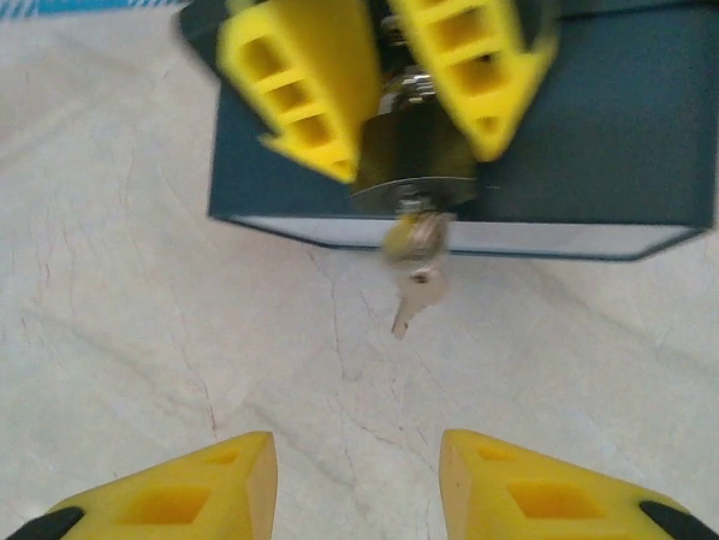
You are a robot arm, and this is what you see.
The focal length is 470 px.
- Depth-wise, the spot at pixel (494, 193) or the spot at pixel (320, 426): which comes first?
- The spot at pixel (494, 193)
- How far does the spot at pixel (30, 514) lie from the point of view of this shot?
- 19.1 cm
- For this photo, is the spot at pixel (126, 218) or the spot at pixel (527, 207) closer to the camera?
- The spot at pixel (527, 207)
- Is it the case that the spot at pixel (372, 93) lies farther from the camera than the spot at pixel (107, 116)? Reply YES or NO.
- NO
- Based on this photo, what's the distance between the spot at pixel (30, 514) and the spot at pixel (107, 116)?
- 27.6 cm
